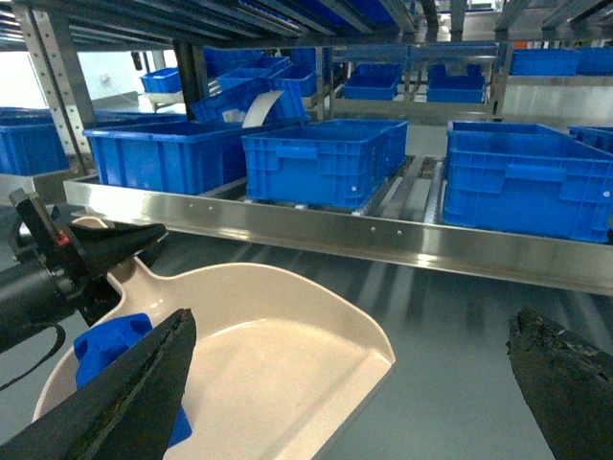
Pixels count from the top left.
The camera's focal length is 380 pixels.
How far from the camera would you say the tray at pixel (288, 346) is, in millimetres? A rough figure will do. Don't use digits.

three hundred twenty-two millimetres

How far from the camera would you say the spot at pixel (188, 126) is, in millimetres? A rough figure will do. Don't use digits.

one thousand four hundred nine millimetres

How far from the camera would you say the steel rail at pixel (383, 235) is, in millimetres? A rough figure will do. Don't use digits.

eight hundred forty-three millimetres

How far from the camera would you say the spot at pixel (397, 158) is, in millimetres? A rough figure will do. Don't use digits.

one thousand four hundred sixty-eight millimetres

